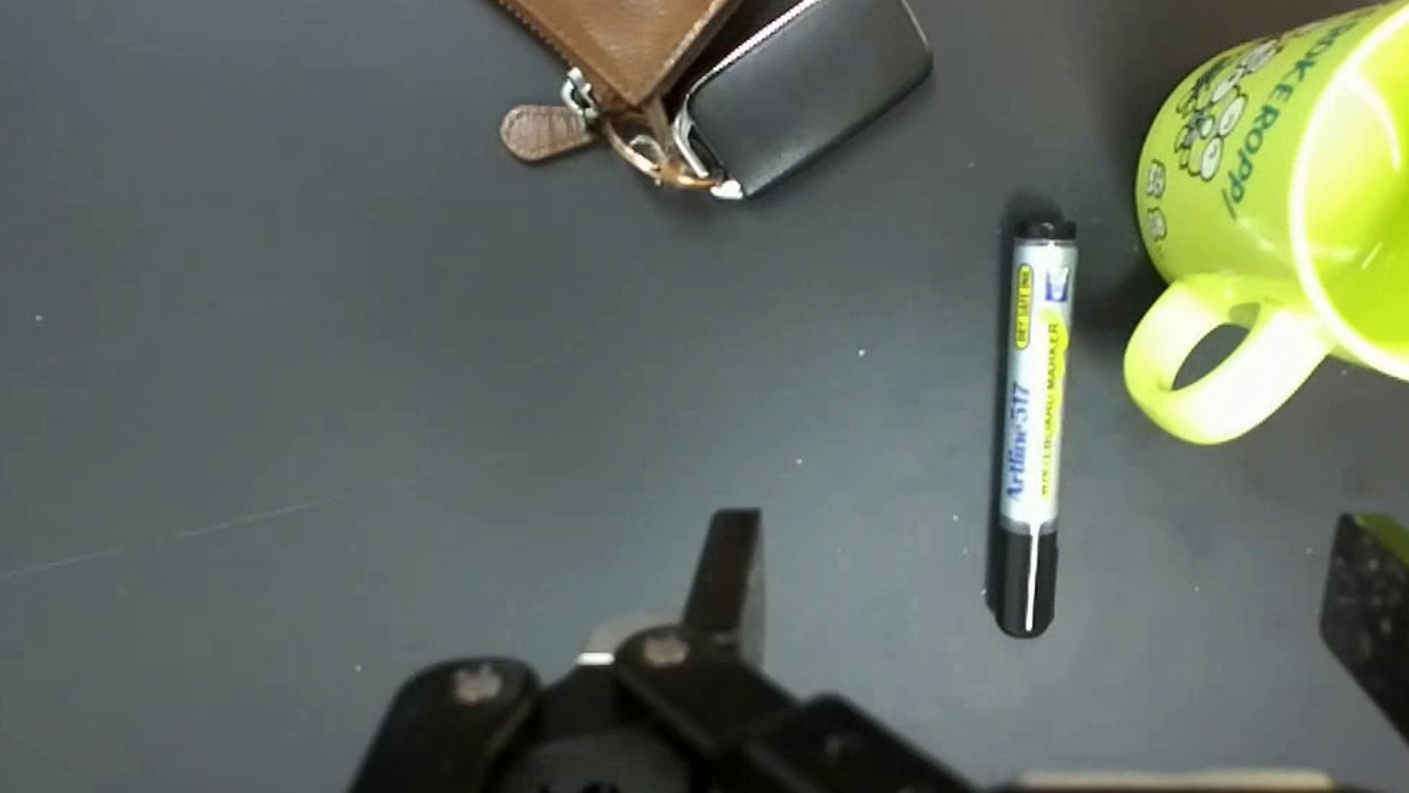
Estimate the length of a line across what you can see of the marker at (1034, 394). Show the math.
Real span ≈ 12.7 cm
Edge pixels: (1019, 637), (1046, 222)
Span in pixels = √((1046 − 1019)² + (637 − 222)²) = 416 px
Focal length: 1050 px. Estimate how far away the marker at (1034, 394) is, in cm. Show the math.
Distance from the camera = focal length × real span / span in pixels = 1050 × 12.7 / 416 = 32.1 cm
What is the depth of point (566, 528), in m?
0.32
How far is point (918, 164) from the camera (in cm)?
30.7
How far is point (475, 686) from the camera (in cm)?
10.6
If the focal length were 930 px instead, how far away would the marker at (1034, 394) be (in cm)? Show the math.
Distance from the camera = focal length × real span / span in pixels = 930 × 12.7 / 416 = 28.4 cm
